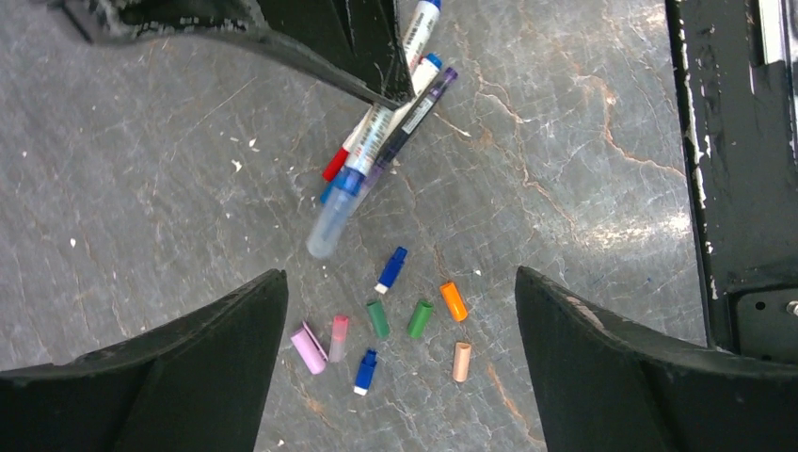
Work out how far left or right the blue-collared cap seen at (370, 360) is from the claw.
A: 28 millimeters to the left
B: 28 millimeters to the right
A
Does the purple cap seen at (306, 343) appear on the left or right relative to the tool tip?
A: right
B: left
B
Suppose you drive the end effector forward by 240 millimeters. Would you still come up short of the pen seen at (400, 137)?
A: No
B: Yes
A
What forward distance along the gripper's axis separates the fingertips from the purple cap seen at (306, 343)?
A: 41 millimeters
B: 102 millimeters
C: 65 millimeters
C
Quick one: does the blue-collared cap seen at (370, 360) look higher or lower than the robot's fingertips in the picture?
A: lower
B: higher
A
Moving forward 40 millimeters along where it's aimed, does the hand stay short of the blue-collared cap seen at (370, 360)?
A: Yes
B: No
A
